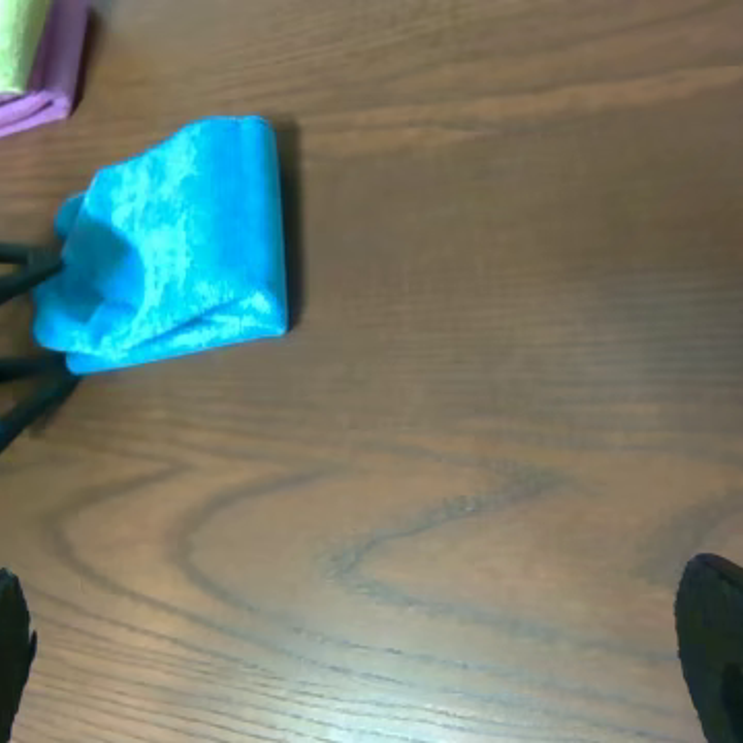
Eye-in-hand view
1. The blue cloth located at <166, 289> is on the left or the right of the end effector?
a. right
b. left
b. left
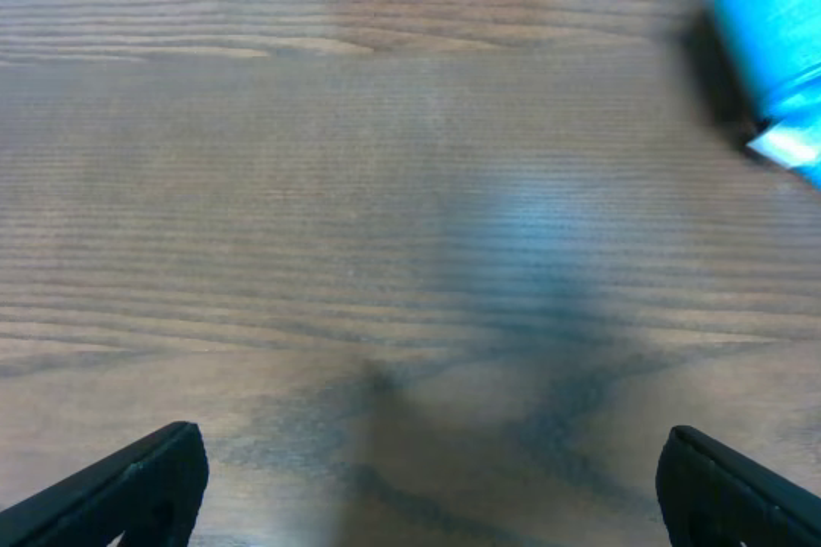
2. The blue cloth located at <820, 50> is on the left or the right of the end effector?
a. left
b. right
b. right
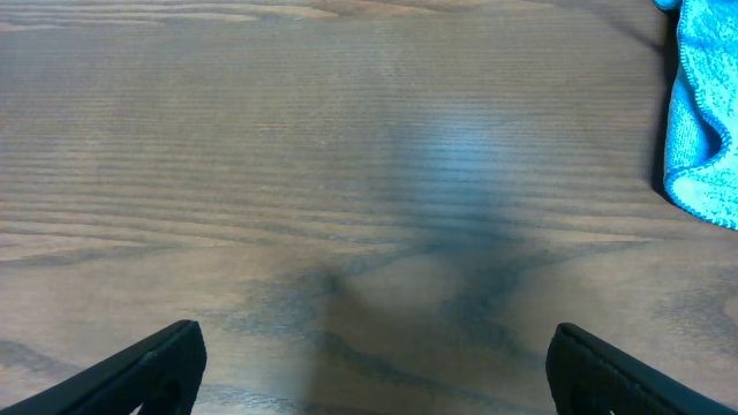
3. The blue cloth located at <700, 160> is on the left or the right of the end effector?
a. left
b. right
b. right
